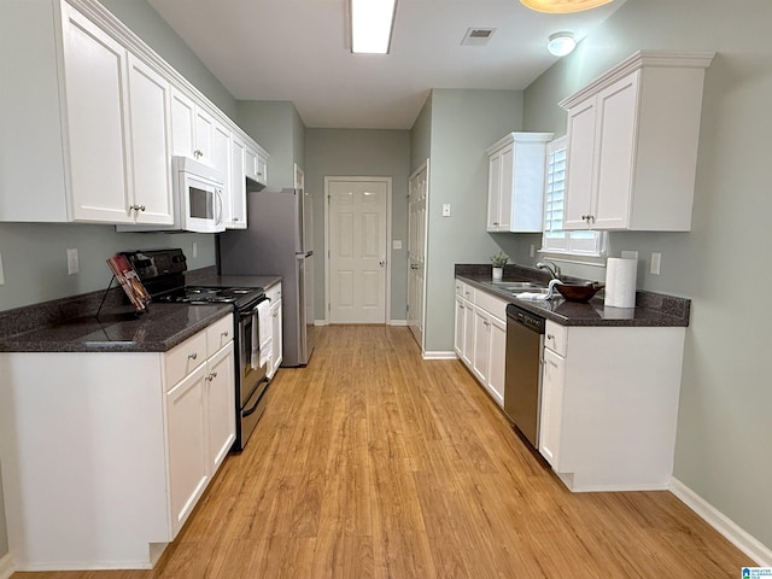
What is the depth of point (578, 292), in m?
2.74
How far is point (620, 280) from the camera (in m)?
2.54
